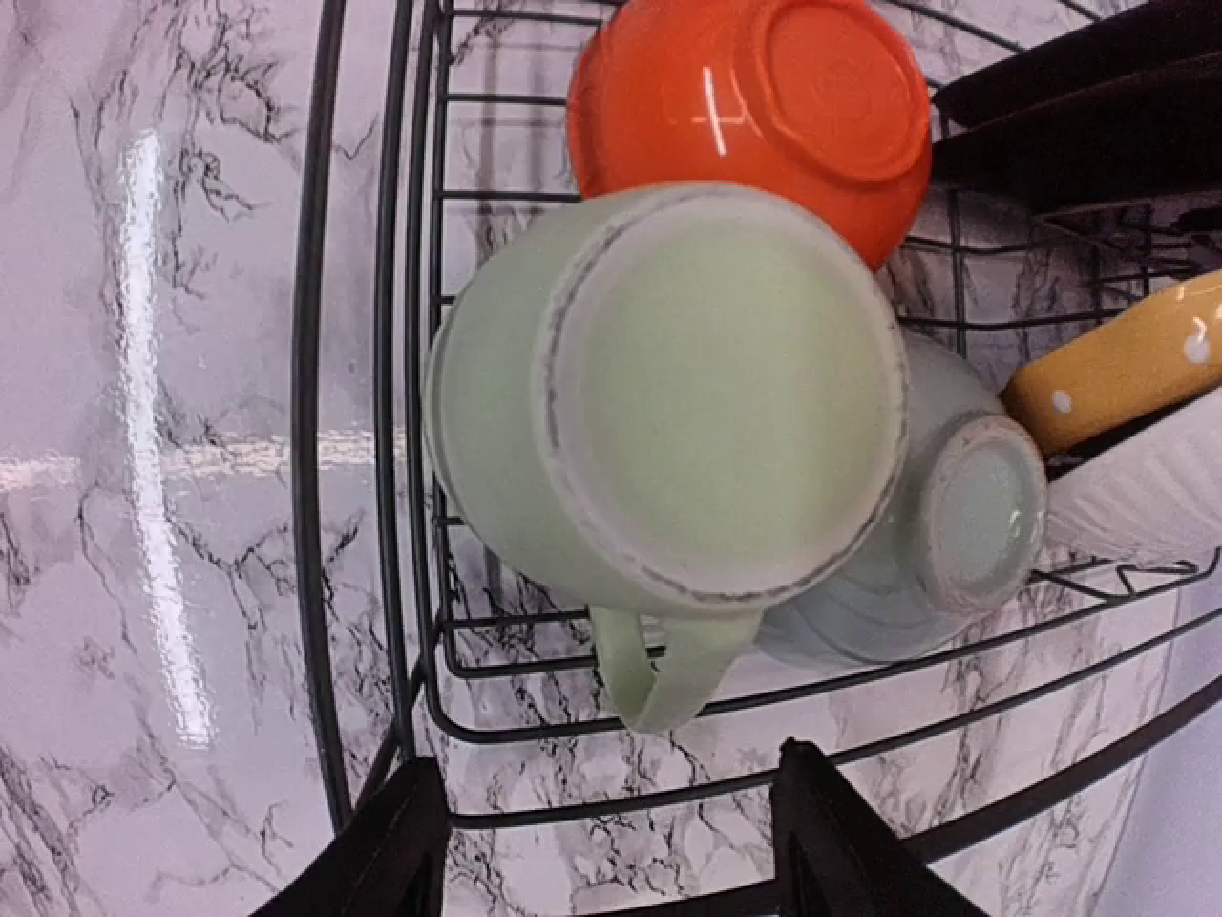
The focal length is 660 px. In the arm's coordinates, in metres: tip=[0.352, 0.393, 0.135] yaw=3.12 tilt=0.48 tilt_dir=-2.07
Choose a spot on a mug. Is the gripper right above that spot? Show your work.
Mug: at (669, 377)
Spot straight below the gripper: (518, 601)
Gap right in the picture ~ 0.004 m
Gap up in the picture ~ 0.061 m
Picture right, in the arm's axes = (cos(yaw), sin(yaw)) = (cos(3.12), sin(3.12)) = (-1.000, 0.022)
Picture up, in the arm's axes = (-sin(yaw), cos(yaw)) = (-0.022, -1.000)
Move = gap right * picture right + gap up * picture up = 0.004 * (-1.000, 0.022) + 0.061 * (-0.022, -1.000) = (-0.005, -0.061) m
Target = tip + move = (0.352, 0.393) + (-0.005, -0.061) = (0.347, 0.332) m
Length of the move = sqrt((-0.005)**2 + (-0.061)**2) = 0.061 m
Lined up (within 0.02 m)? 0.061 >= 0.02, so no
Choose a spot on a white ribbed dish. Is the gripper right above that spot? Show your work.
White ribbed dish: at (1142, 505)
Spot straight below the gripper: (518, 601)
Gap right in the picture ~ 0.155 m
Gap up in the picture ~ 0.035 m
Picture right, in the arm's axes = (cos(yaw), sin(yaw)) = (cos(3.12), sin(3.12)) = (-1.000, 0.022)
Picture up, in the arm's axes = (-sin(yaw), cos(yaw)) = (-0.022, -1.000)
Move = gap right * picture right + gap up * picture up = 0.155 * (-1.000, 0.022) + 0.035 * (-0.022, -1.000) = (-0.156, -0.032) m
Target = tip + move = (0.352, 0.393) + (-0.156, -0.032) = (0.196, 0.361) m
Length of the move = sqrt((-0.156)**2 + (-0.032)**2) = 0.159 m
Lined up (within 0.02 m)? 0.159 >= 0.02, so no
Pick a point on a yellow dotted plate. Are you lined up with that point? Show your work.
Yellow dotted plate: at (1156, 354)
Spot straight below the gripper: (518, 601)
Gap right in the picture ~ 0.143 m
Gap up in the picture ~ 0.075 m
Picture right, in the arm's axes = (cos(yaw), sin(yaw)) = (cos(3.12), sin(3.12)) = (-1.000, 0.022)
Picture up, in the arm's axes = (-sin(yaw), cos(yaw)) = (-0.022, -1.000)
Move = gap right * picture right + gap up * picture up = 0.143 * (-1.000, 0.022) + 0.075 * (-0.022, -1.000) = (-0.145, -0.072) m
Target = tip + move = (0.352, 0.393) + (-0.145, -0.072) = (0.207, 0.321) m
Length of the move = sqrt((-0.145)**2 + (-0.072)**2) = 0.162 m
Lined up (within 0.02 m)? 0.162 >= 0.02, so no
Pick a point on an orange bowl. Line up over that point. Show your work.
Orange bowl: at (795, 100)
Spot straight below the gripper: (518, 601)
Gap right in the picture ~ 0.055 m
Gap up in the picture ~ 0.133 m
Picture right, in the arm's axes = (cos(yaw), sin(yaw)) = (cos(3.12), sin(3.12)) = (-1.000, 0.022)
Picture up, in the arm's axes = (-sin(yaw), cos(yaw)) = (-0.022, -1.000)
Move = gap right * picture right + gap up * picture up = 0.055 * (-1.000, 0.022) + 0.133 * (-0.022, -1.000) = (-0.058, -0.132) m
Target = tip + move = (0.352, 0.393) + (-0.058, -0.132) = (0.294, 0.261) m
Length of the move = sqrt((-0.058)**2 + (-0.132)**2) = 0.144 m
Lined up before the move (within 0.02 m)? 0.144 >= 0.02, so no
